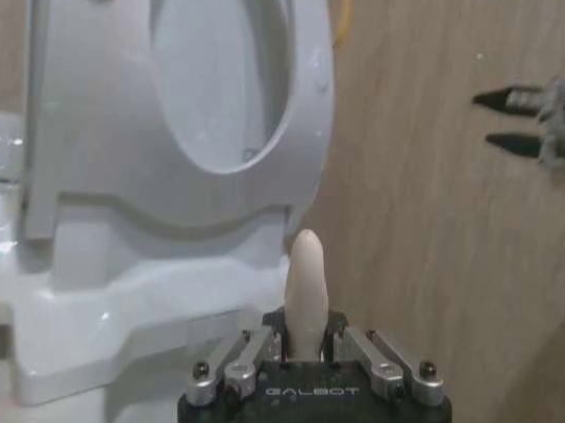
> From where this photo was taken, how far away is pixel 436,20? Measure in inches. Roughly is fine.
27
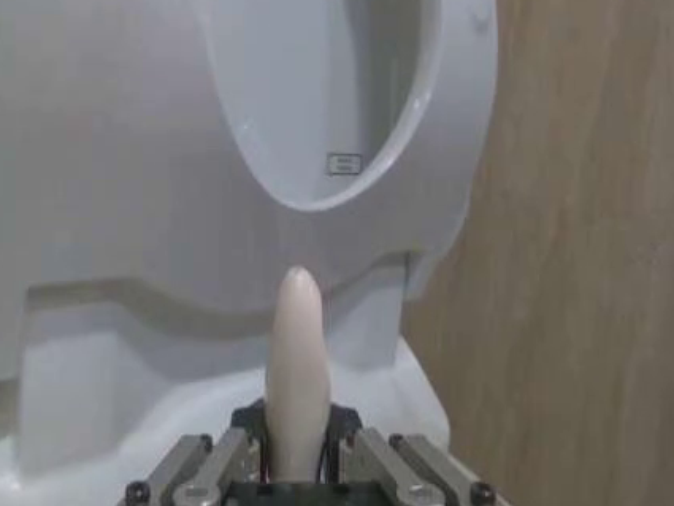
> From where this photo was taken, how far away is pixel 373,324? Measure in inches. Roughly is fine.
18
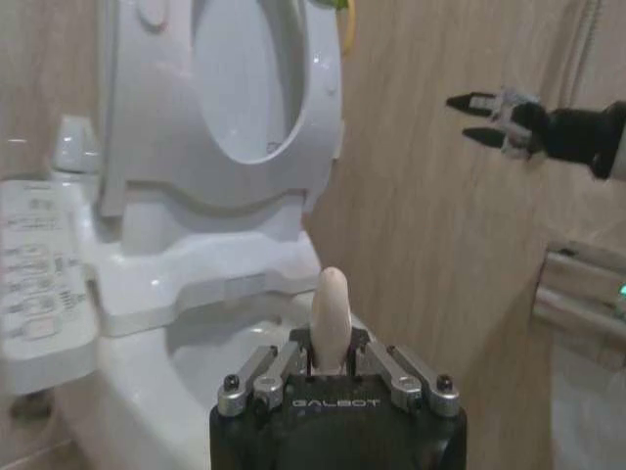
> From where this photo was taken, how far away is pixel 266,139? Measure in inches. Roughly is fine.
23
